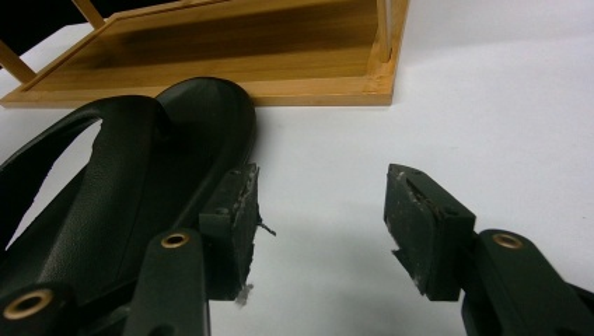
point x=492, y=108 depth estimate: 7 in
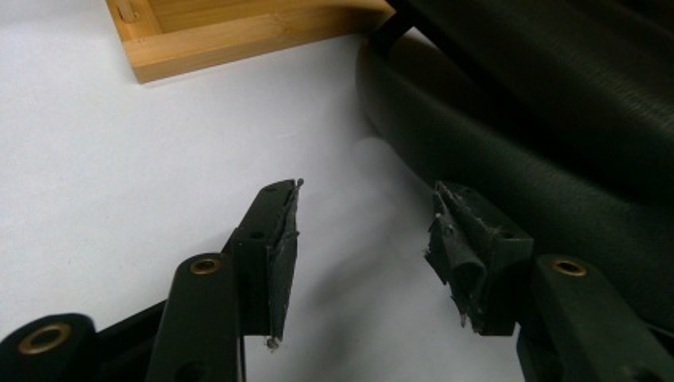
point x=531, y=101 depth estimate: 3 in
